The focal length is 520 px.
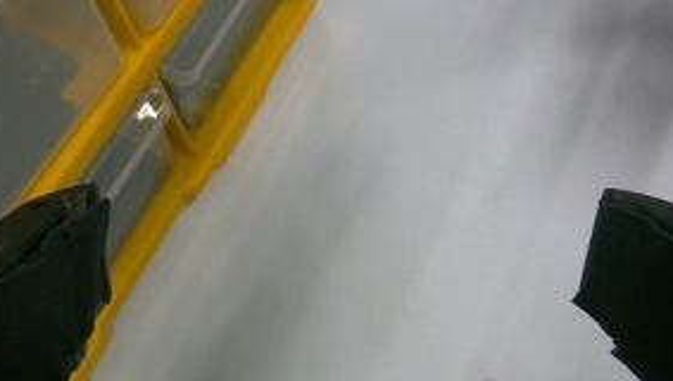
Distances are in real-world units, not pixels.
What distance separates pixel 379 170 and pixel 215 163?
9.4 cm

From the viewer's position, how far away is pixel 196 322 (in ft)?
0.881

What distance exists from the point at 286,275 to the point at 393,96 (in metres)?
0.127

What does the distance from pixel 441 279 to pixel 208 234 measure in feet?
0.428

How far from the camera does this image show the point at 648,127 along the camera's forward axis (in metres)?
0.324

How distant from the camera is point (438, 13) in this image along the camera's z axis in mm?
342

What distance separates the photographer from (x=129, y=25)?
172 mm

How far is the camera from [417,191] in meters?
0.301

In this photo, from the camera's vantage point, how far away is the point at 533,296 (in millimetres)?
285

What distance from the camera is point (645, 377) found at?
8.2 centimetres

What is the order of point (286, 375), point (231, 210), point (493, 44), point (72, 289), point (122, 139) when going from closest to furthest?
point (72, 289), point (122, 139), point (286, 375), point (231, 210), point (493, 44)

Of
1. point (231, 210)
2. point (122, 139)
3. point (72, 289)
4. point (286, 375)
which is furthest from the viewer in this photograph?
point (231, 210)

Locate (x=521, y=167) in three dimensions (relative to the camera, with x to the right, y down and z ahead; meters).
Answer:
(0.107, -0.013, 0.310)

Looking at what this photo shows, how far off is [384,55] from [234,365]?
204 mm

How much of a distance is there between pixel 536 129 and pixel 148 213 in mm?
229

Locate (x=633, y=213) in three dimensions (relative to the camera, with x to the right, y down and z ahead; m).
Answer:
(0.045, 0.003, 0.082)

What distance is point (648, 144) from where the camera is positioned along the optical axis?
32.0 cm

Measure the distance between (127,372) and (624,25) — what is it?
367 millimetres

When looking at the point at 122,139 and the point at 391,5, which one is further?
the point at 391,5

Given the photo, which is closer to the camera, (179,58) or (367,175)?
(179,58)

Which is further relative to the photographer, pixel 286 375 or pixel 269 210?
pixel 269 210

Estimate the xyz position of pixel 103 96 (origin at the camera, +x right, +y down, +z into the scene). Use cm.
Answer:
(-8.4, -3.4, 17.9)

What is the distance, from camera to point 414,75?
1.070ft
